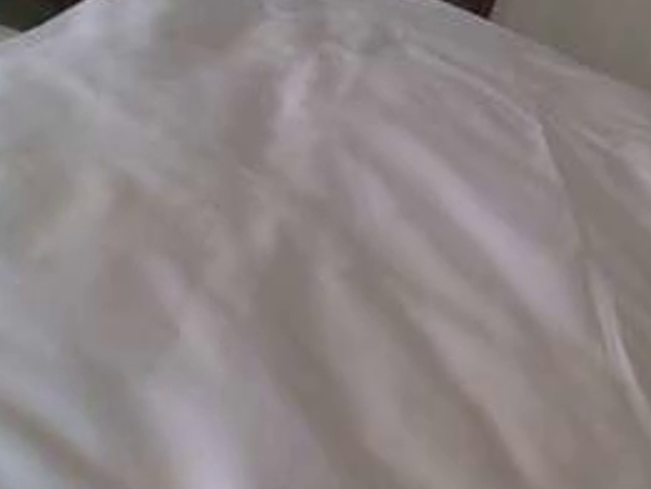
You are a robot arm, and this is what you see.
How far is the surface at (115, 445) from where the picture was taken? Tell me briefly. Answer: Its depth is about 32.1 cm.
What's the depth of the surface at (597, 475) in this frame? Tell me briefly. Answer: Estimated at 38.1 cm.
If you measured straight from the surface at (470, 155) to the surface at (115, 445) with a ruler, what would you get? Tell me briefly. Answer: roughly 45.9 cm
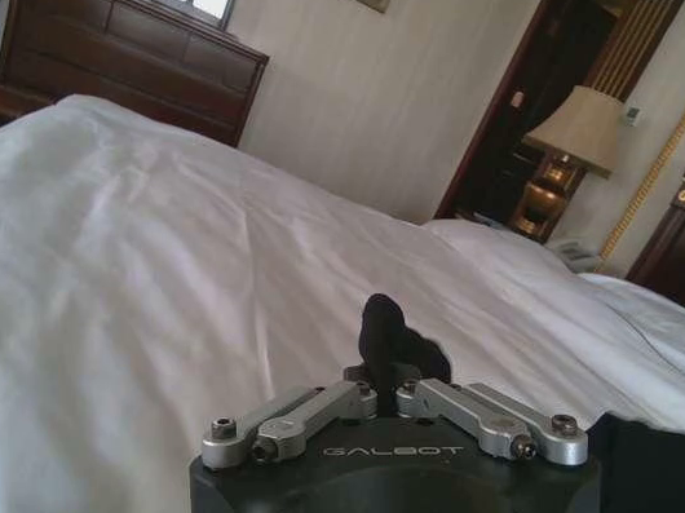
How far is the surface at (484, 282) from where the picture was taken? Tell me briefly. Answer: Its depth is about 120.1 cm.
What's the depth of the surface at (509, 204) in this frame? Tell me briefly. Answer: Estimated at 355.8 cm.
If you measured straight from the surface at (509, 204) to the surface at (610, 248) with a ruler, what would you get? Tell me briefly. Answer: roughly 132.7 cm
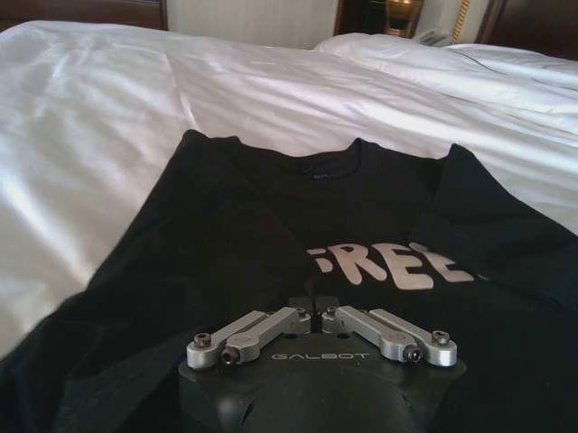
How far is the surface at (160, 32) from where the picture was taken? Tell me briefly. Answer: Its depth is about 120.4 cm.
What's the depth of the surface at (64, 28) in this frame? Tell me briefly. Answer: Estimated at 103.8 cm.
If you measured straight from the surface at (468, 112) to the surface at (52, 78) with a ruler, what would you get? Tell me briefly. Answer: roughly 80.6 cm
